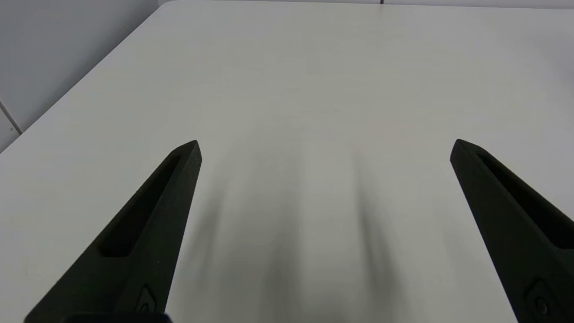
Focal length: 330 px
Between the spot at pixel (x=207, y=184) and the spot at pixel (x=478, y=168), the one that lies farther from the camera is the spot at pixel (x=207, y=184).
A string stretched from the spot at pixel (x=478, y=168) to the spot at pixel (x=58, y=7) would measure 443 mm.
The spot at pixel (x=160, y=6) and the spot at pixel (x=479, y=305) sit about 617 mm from each other.
